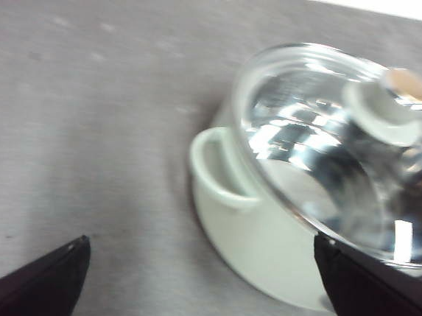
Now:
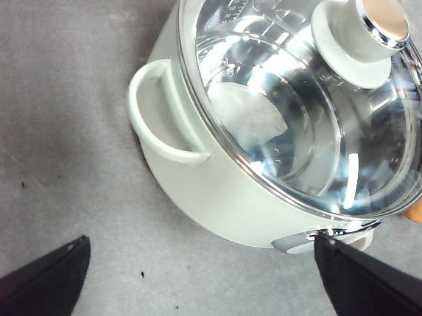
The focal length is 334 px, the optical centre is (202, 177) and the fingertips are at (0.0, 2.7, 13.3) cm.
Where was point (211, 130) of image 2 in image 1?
[259, 177]
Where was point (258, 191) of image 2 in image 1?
[301, 232]
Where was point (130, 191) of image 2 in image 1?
[185, 247]
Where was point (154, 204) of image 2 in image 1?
[206, 262]
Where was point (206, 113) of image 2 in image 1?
[254, 162]
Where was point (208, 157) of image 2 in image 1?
[256, 202]
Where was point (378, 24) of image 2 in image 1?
[404, 95]
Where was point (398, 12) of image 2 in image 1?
[421, 87]
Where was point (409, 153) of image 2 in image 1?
out of view
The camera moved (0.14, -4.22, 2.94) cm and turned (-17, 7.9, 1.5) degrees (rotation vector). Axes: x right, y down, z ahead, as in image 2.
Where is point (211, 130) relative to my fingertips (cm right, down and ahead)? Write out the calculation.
Match in image 1: (259, 177)
Lens distortion: small
Without the rotation = (259, 177) rotated by (17, -7.9, -1.5) degrees = (212, 75)
Disparity in y = 75 - 130 = -55 px
Pixels from centre = 75 - 177 = -102 px
Depth = (focal length * move down - pixels from centre * move ahead) / disparity = (334 * (-4.22) - (-102) * 2.94) / (-55) = (-1409.48 - (-299.88)) / (-55) = -1109.6 / (-55) = 20.2 cm
Right of the camera = (x - centre x) * depth / focal length = (211 - 202) * 20.2 / 334 = 0.5 cm
Down from the camera = (y - centre y) * depth / focal length = (130 - 177) * 20.2 / 334 = -2.8 cm
From the fingertips = (right, down, depth) - fingertips = (0.5, -2.8, 20.2) - (0.0, 2.7, 13.3) = (0.5, -5.5, 6.9) cm
Between the fingers? no
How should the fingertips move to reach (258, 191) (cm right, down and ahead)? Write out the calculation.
Match in image 1: (301, 232)
Lens distortion: small
Without the rotation = (301, 232) rotated by (17, -7.9, -1.5) degrees = (252, 130)
Disparity in y = 130 - 191 = -61 px
Pixels from centre = 130 - 177 = -47 px
Depth = (focal length * move down - pixels from centre * move ahead) / disparity = (334 * (-4.22) - (-47) * 2.94) / (-61) = (-1409.48 - (-138.18)) / (-61) = -1271.3 / (-61) = 20.8 cm
Right of the camera = (x - centre x) * depth / focal length = (258 - 202) * 20.8 / 334 = 3.5 cm
Down from the camera = (y - centre y) * depth / focal length = (191 - 177) * 20.8 / 334 = 0.9 cm
From the fingertips = (right, down, depth) - fingertips = (3.5, 0.9, 20.8) - (0.0, 2.7, 13.3) = (3.5, -1.8, 7.5) cm
Between the fingers? no
